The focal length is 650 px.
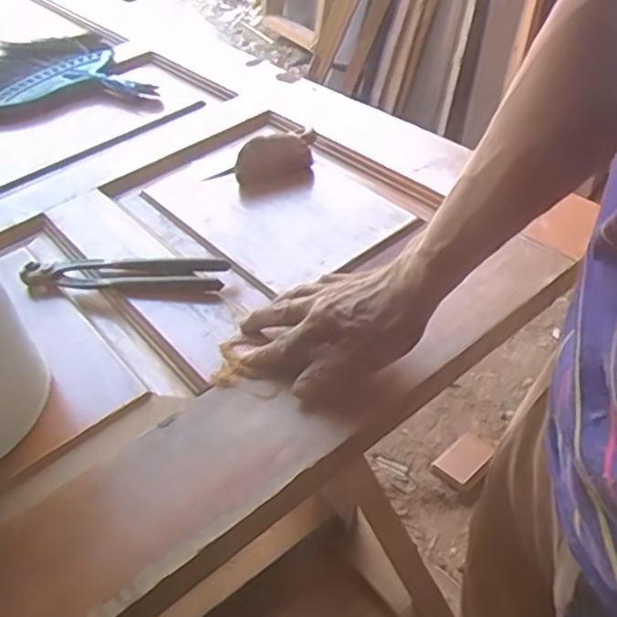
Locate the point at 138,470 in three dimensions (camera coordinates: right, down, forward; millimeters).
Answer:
(-133, 127, 506)

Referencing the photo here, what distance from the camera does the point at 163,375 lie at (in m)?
0.582

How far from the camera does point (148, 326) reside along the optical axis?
62.8cm

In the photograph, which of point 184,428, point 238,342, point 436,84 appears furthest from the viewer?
point 436,84

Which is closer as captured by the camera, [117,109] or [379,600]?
[117,109]

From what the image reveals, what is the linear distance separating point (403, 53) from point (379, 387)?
6.942 ft

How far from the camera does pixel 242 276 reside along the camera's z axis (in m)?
0.671

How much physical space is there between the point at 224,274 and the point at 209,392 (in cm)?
14.8

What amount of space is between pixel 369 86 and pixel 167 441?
2.201 metres

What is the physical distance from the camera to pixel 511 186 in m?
0.442

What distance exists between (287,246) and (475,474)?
2.679ft

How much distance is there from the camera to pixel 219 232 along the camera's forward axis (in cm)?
73.9

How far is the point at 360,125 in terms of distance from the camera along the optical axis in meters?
0.998

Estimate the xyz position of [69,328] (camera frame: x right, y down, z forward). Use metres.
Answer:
(-0.237, 0.020, 0.644)

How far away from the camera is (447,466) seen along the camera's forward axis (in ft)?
4.406

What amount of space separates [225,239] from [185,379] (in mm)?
207

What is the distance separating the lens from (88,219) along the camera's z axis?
0.786 m

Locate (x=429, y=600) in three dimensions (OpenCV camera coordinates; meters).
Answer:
(0.207, 0.500, 1.111)

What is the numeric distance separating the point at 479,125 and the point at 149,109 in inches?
53.45

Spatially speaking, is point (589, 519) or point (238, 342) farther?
point (238, 342)

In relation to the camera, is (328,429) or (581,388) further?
(328,429)

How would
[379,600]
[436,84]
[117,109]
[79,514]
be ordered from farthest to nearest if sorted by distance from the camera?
[436,84], [379,600], [117,109], [79,514]

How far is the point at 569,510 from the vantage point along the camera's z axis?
0.365 meters
